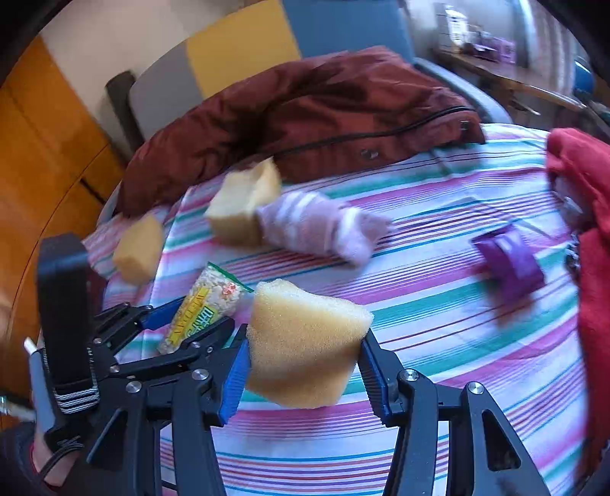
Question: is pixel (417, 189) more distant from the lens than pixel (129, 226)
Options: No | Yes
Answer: No

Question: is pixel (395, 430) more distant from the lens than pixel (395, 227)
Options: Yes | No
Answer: No

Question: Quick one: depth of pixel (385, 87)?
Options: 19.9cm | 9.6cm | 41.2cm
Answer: 19.9cm

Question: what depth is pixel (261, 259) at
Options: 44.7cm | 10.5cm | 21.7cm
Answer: 21.7cm

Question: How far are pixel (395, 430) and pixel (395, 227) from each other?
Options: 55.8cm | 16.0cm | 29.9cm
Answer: 16.0cm

